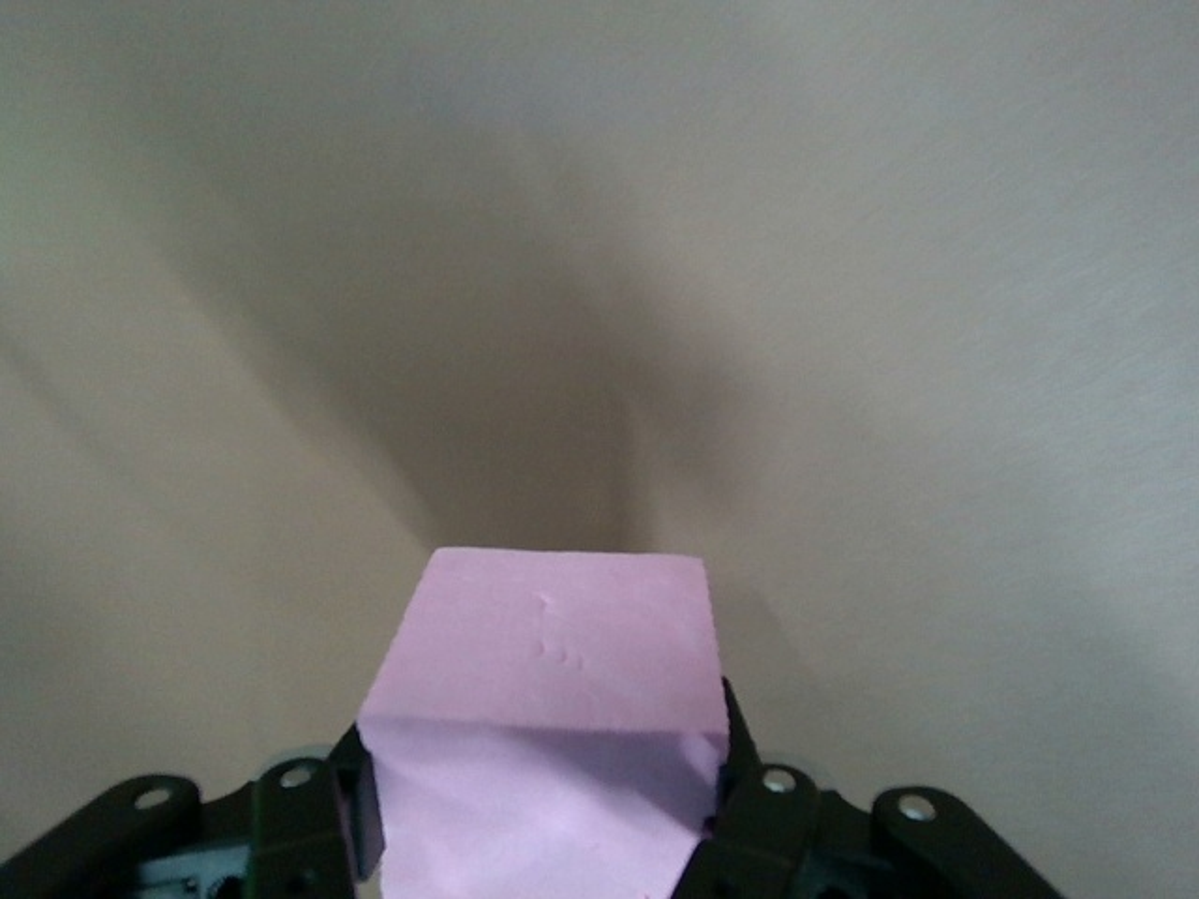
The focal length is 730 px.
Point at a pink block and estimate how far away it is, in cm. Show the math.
Location: (544, 722)
Edges: (360, 723), (725, 723)
Apparent size = 725 − 360 = 365 px
Physical size ≈ 6.3 cm
Distance = focal length × physical size ÷ apparent size = 730 × 6.3 ÷ 365 = 12.6 cm
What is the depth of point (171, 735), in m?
0.319
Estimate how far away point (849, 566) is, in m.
0.203
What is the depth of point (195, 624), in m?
0.289
